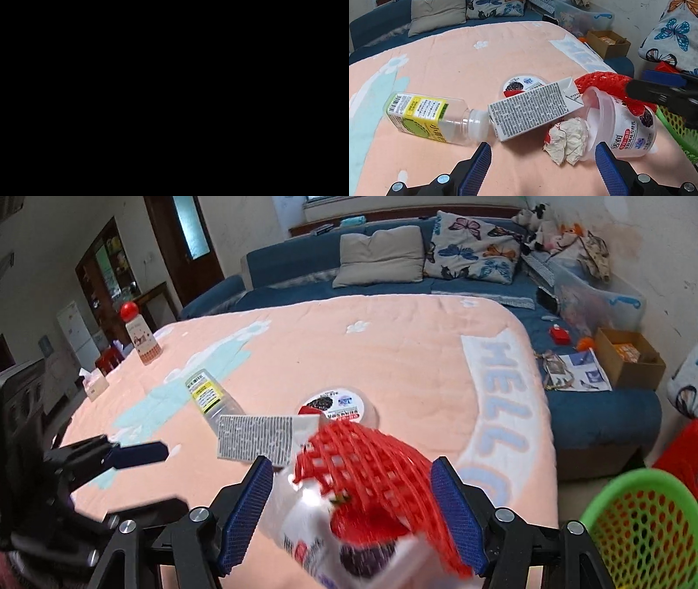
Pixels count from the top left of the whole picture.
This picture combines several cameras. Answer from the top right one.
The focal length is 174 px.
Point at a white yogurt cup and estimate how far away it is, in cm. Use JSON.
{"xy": [623, 128], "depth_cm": 17.0}
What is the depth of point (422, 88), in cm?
28.1
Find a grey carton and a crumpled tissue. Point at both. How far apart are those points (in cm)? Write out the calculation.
Grey carton: at (530, 109), depth: about 18.4 cm
Crumpled tissue: at (567, 140), depth: about 19.3 cm
Gap across the image: about 5.4 cm
Depth gap = 19.3 - 18.4 = 0.9 cm
Distance = sqrt(gap across the image^2 + depth gap^2) = sqrt(5.4^2 + 0.9^2) = 5.5 cm
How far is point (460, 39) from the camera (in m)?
0.432
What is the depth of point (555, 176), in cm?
19.6
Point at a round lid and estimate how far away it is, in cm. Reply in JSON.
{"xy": [521, 85], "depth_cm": 28.5}
